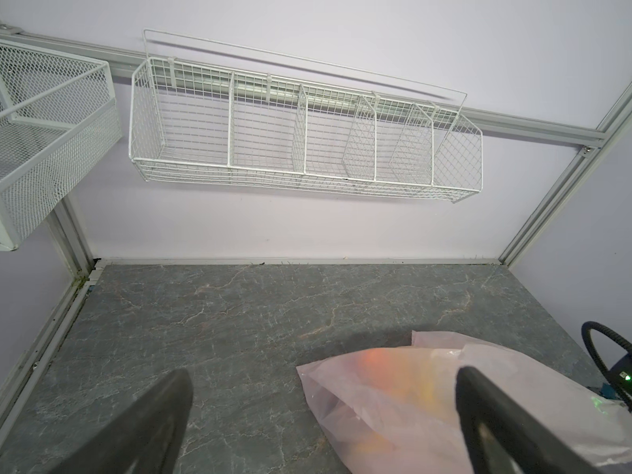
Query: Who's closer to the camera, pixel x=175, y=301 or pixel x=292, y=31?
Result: Pixel x=292, y=31.
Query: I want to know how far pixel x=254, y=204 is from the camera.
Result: 59.4 cm.
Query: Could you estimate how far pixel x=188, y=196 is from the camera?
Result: 55.1 cm.
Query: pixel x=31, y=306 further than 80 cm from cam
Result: No.
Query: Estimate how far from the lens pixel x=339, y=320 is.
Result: 57.6 cm.
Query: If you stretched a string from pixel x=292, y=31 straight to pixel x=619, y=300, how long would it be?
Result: 87.8 cm.
